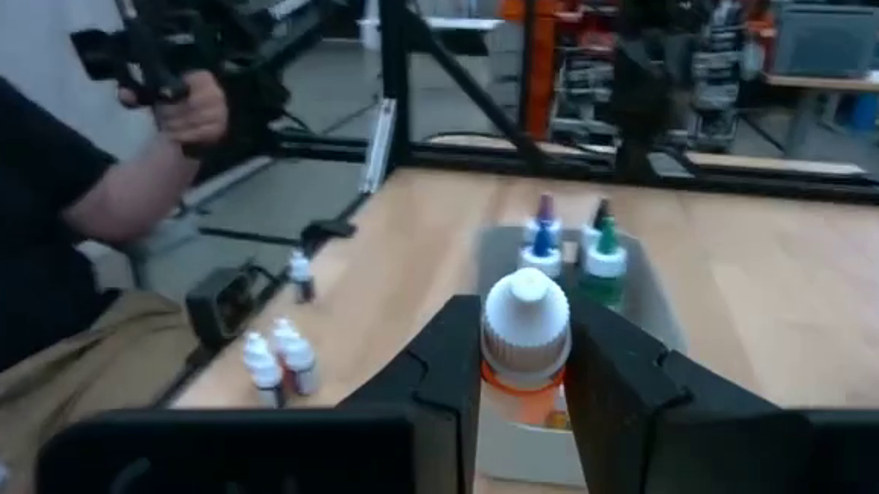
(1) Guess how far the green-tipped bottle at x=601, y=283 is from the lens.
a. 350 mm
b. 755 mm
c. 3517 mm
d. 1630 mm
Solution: a
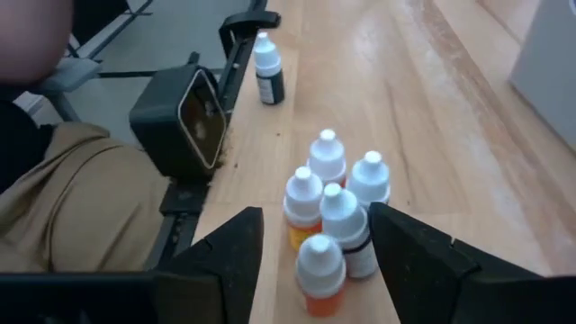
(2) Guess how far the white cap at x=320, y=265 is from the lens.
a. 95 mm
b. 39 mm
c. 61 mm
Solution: a
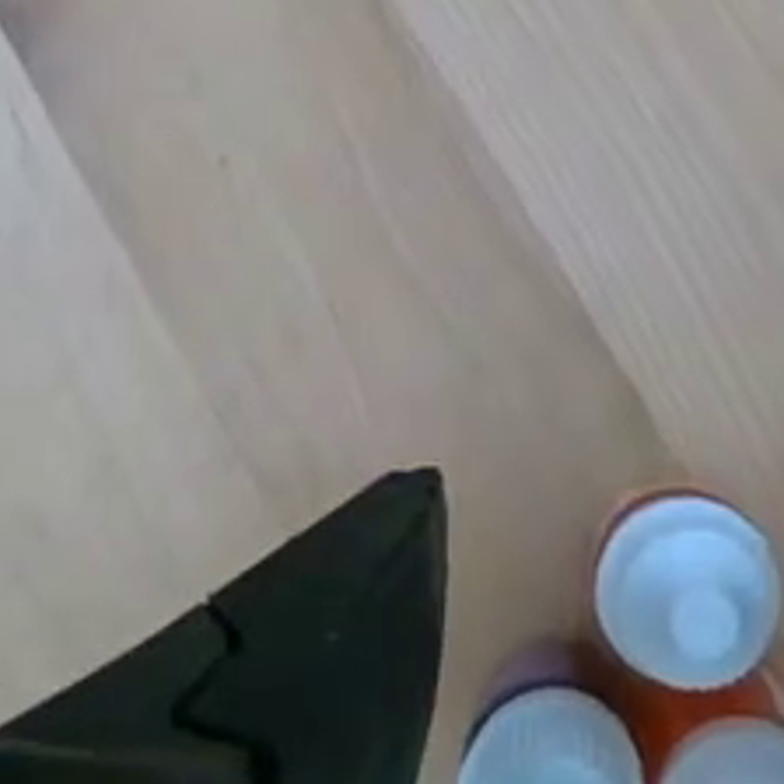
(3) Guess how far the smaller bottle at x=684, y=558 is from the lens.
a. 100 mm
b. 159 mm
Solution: a
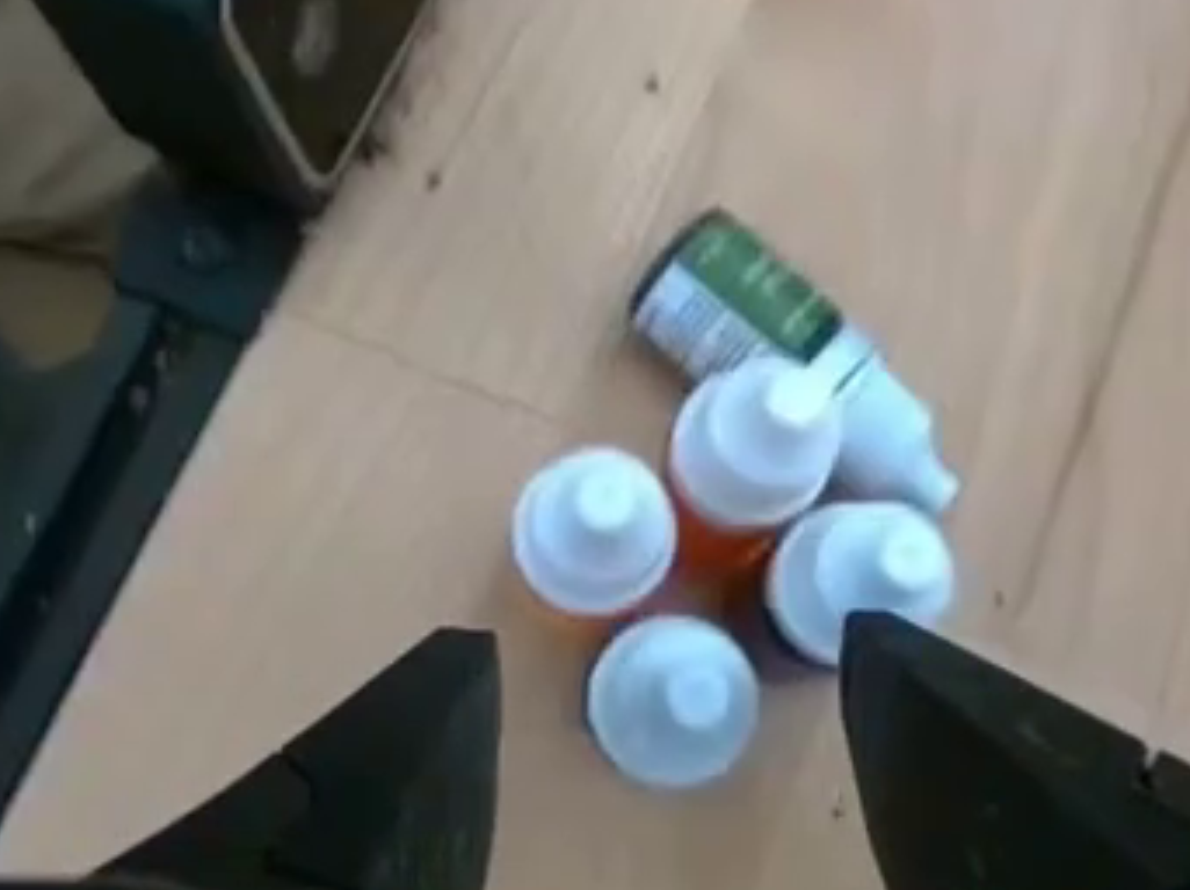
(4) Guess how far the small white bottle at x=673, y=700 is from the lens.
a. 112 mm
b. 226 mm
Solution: a
